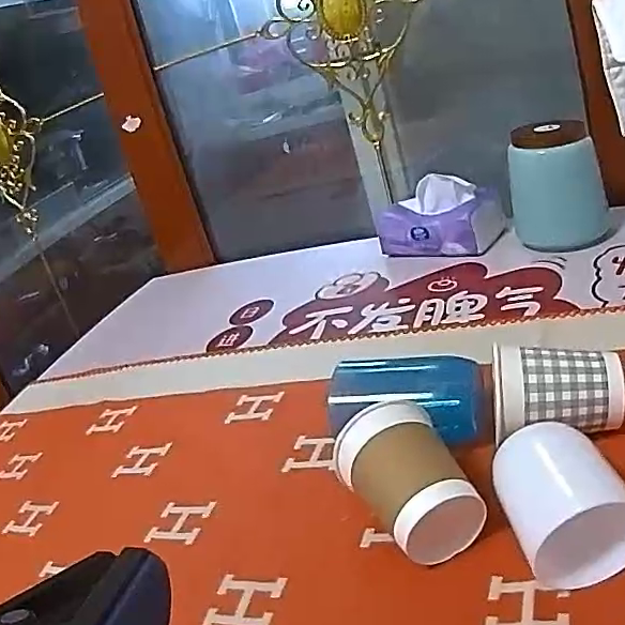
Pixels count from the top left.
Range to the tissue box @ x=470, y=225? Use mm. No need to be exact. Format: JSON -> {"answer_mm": 804}
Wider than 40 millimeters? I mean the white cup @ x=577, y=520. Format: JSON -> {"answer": true}
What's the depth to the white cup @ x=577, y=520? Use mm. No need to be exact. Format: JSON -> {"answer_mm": 334}
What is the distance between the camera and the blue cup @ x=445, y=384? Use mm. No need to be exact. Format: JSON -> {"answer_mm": 474}
